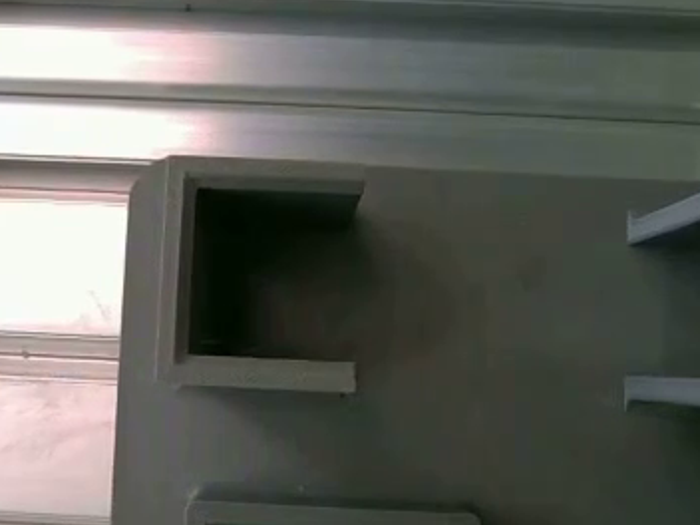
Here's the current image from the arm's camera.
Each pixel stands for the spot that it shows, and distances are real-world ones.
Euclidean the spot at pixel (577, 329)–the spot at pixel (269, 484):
7.3 cm
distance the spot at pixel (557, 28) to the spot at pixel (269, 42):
6.5 cm
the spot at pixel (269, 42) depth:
18.1 cm
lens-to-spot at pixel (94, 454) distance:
16.7 cm
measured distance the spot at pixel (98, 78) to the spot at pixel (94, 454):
8.4 cm
